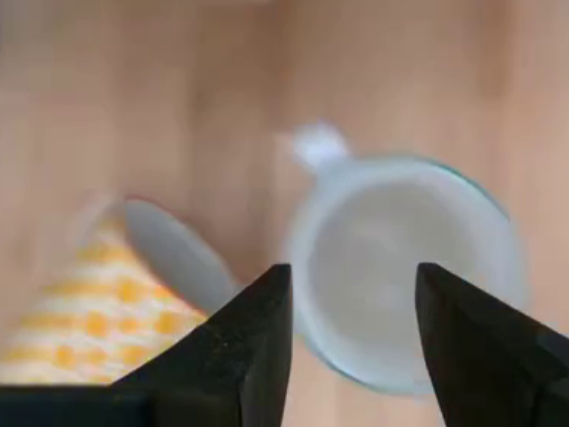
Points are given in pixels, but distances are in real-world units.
the spot at (171,355) to the spot at (190,94) straight line: 0.250m
the spot at (127,184) camera range: 0.297m
camera-to-spot at (562,347) distance: 0.065m
depth to the spot at (245,95): 0.292m
deeper of the spot at (171,355) and the spot at (547,210): the spot at (547,210)
the spot at (477,376) z-depth: 0.074m
